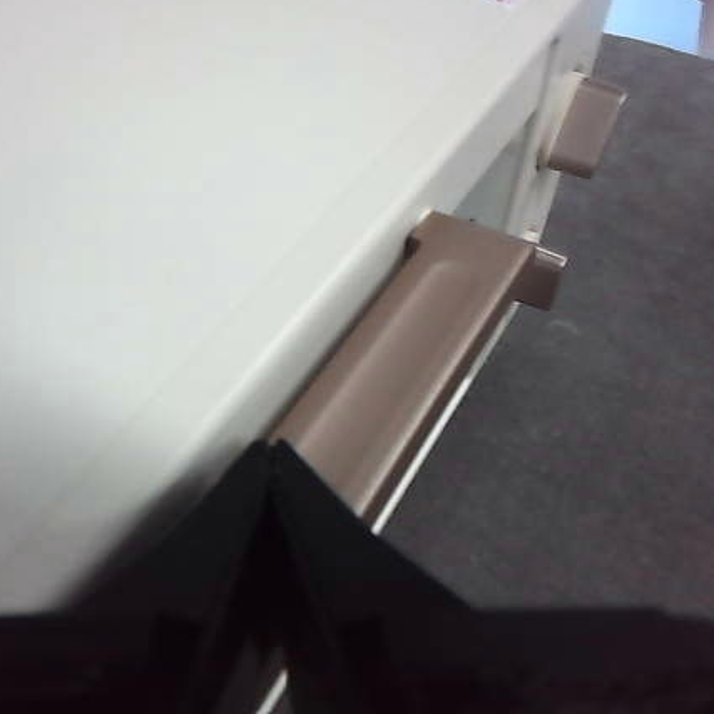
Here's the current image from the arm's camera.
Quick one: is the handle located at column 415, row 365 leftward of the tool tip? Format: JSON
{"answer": false}

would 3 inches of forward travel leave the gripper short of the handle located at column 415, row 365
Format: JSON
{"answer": false}

